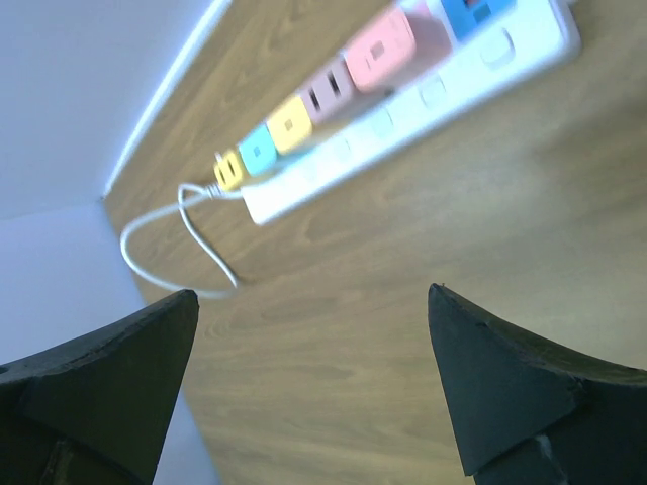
(1) Depth of the surface at <435, 427> from the viewer?
Solution: 35.7cm.
(2) How far from the camera would you say the surface at <227, 283> is?
Solution: 54.4cm.
(3) So how far is the surface at <435, 427> from the surface at <283, 123>?
Solution: 29.0cm.
(4) is the surface at <31, 275> nearer to camera compared to the surface at <283, 123>
Yes or no?
Solution: No.
